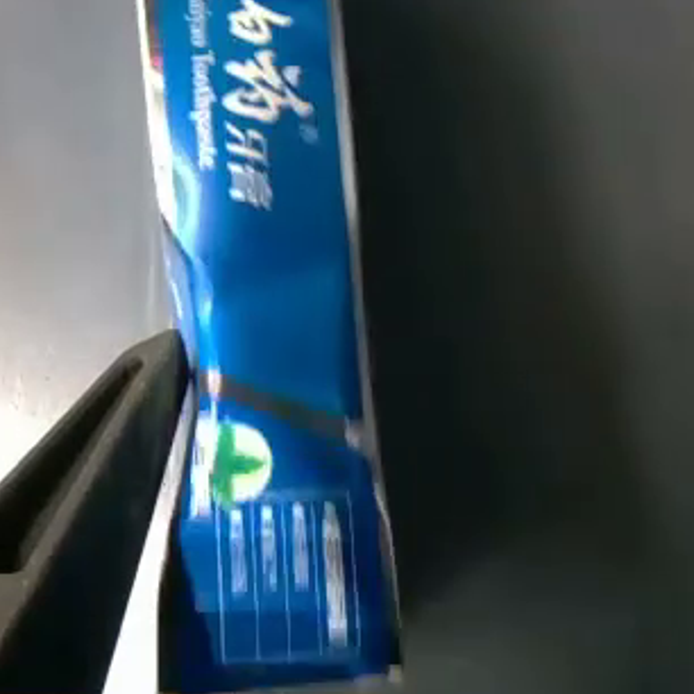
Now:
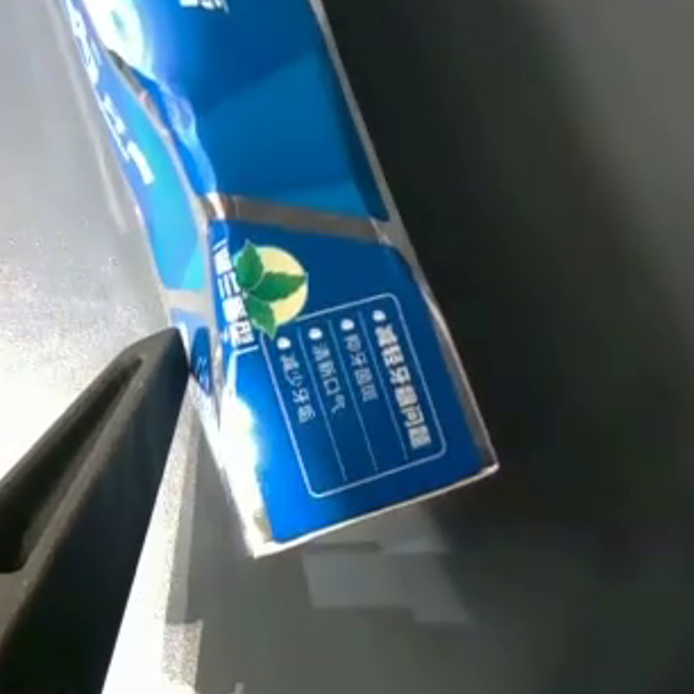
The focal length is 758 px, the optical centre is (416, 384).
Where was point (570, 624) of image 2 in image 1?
out of view
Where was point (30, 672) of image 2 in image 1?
on the gripper
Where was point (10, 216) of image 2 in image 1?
[100, 334]
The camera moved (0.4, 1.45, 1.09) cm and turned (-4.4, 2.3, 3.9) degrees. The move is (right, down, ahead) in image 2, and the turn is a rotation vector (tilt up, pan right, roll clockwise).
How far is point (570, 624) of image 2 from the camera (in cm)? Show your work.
In image 1: out of view, so can't triangulate
Depth by eye ≈ 15.0 cm
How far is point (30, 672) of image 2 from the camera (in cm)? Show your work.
In image 1: it moves with the camera, so can't triangulate
Depth by eye ≈ 7.8 cm
